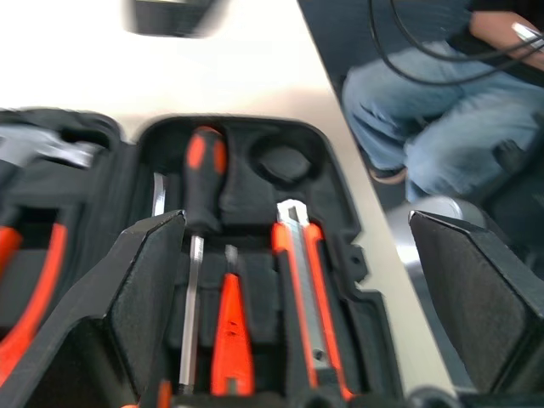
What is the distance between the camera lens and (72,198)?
0.647 feet

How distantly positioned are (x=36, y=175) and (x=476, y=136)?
0.74m

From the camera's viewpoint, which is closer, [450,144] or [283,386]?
[283,386]

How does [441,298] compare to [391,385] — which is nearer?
[441,298]

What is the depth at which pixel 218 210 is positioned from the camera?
20.7 cm

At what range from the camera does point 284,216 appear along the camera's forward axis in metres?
0.21

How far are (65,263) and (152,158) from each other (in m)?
0.09

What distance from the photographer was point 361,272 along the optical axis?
18.6cm

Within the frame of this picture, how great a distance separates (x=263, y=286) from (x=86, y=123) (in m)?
0.17

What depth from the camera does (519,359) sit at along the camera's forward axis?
61 mm

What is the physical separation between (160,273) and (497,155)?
70.3 cm

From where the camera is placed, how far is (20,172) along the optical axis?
0.20 metres

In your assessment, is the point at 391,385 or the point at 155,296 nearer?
the point at 155,296

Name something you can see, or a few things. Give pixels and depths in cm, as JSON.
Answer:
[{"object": "screwdrivers", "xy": [203, 205], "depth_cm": 20.1}]

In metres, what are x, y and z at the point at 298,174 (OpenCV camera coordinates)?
(0.019, -0.022, 0.238)

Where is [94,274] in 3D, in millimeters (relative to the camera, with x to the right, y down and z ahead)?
(-35, 14, 66)

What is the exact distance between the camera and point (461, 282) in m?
0.08

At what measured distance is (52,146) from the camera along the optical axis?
0.22m
